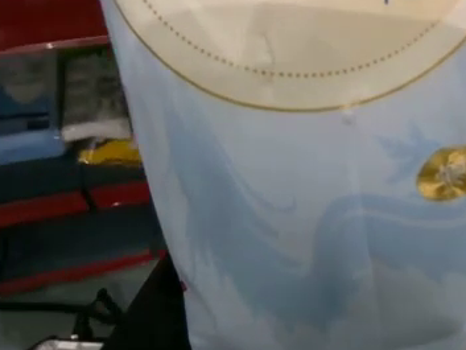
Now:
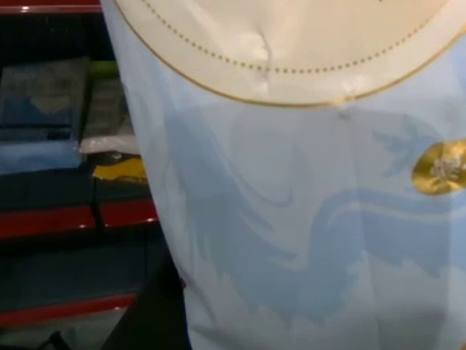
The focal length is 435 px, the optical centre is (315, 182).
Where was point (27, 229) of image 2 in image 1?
[24, 216]
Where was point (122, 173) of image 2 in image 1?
[107, 156]
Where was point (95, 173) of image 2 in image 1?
[81, 158]
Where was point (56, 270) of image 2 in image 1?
[66, 235]
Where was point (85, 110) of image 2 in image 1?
[60, 96]
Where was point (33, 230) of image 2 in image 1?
[30, 217]
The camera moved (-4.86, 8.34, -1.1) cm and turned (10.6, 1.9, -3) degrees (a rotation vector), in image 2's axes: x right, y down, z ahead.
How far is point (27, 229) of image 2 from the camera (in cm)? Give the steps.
Same point in image 1: (24, 216)
Lens distortion: small
Corrected for the turn = (24, 216) rotated by (-10.6, -1.9, 3) degrees = (-10, 284)
Disparity in y = 284 − 229 = 55 px
Pixels from centre = 284 − 182 = 102 px
Depth = (focal length × move down − pixels from centre × move ahead) / disparity = (435 × 8.34 − 102 × (-1.1)) / 55 = (3627.9 − (-112.2)) / 55 = 3740.1 / 55 = 68.0 cm
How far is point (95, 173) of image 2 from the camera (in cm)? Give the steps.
Same point in image 1: (81, 158)
Lens distortion: small
Corrected for the turn = (81, 158) rotated by (-10.6, -1.9, 3) degrees = (60, 226)
Disparity in y = 226 − 173 = 53 px
Pixels from centre = 226 − 182 = 44 px
Depth = (focal length × move down − pixels from centre × move ahead) / disparity = (435 × 8.34 − 44 × (-1.1)) / 53 = (3627.9 − (-48.4)) / 53 = 3676.3 / 53 = 69.4 cm
